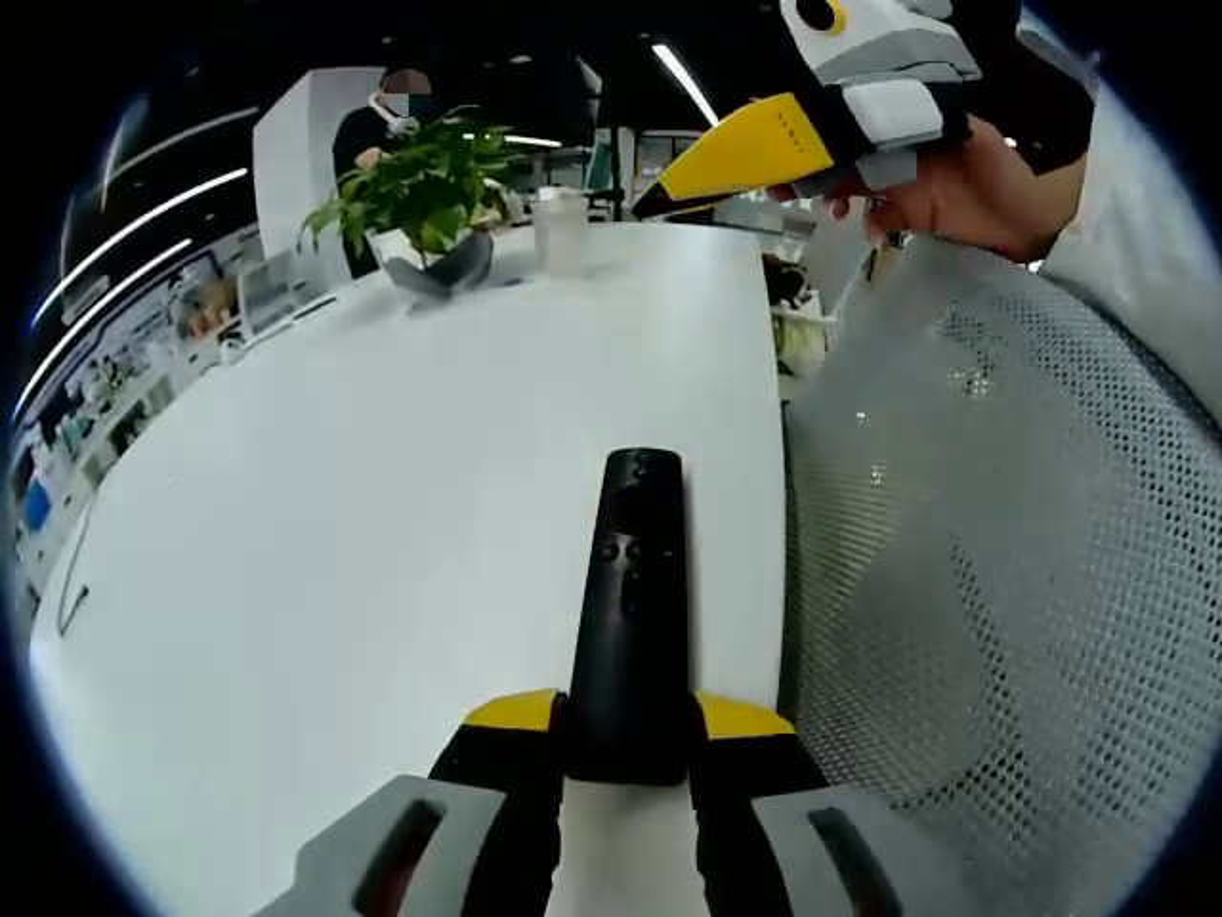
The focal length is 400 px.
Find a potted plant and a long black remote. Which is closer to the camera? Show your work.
Potted plant: at (426, 190), depth ≈ 41.6 cm
Long black remote: at (631, 696), depth ≈ 10.4 cm
Comparison: 10.4 < 41.6
Closer to the camera: long black remote
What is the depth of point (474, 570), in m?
0.165
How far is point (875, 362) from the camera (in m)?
0.182
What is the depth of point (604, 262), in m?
0.622
